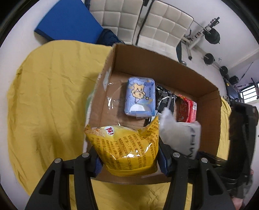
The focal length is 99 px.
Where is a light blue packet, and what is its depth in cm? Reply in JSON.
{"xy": [140, 99], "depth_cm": 23.4}
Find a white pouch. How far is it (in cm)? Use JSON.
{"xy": [181, 137], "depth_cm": 12.1}
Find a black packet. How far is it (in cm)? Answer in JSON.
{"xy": [165, 100], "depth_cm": 26.3}
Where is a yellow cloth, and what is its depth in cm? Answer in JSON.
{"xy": [48, 96], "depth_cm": 20.9}
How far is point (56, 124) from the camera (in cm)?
20.5
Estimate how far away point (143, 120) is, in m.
0.26
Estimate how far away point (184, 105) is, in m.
0.28
